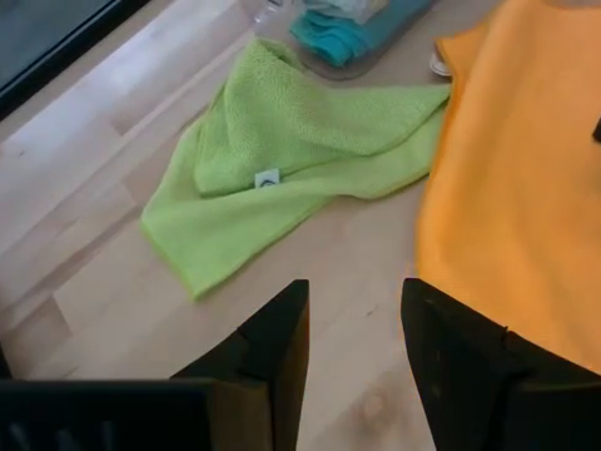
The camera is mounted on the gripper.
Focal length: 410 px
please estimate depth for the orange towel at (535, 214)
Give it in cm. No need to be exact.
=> roughly 27 cm
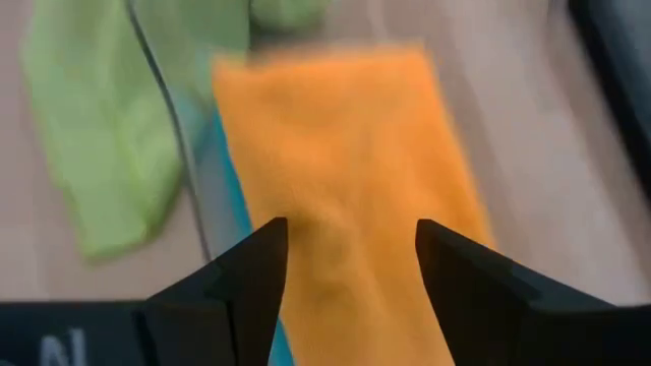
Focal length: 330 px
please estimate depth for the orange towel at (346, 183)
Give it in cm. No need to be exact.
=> roughly 12 cm
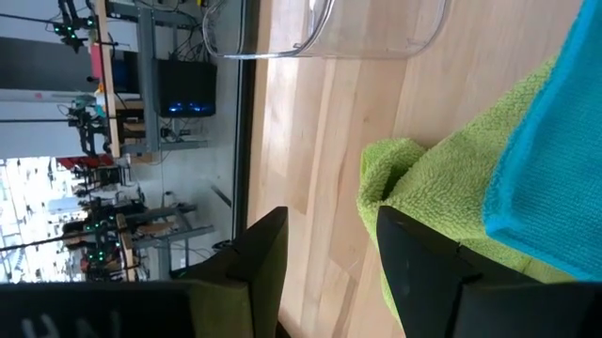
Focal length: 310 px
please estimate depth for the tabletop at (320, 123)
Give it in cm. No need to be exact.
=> roughly 32 cm
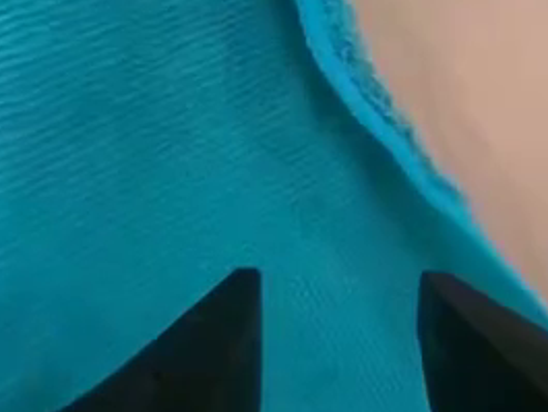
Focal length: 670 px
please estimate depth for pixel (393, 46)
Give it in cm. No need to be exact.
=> roughly 16 cm
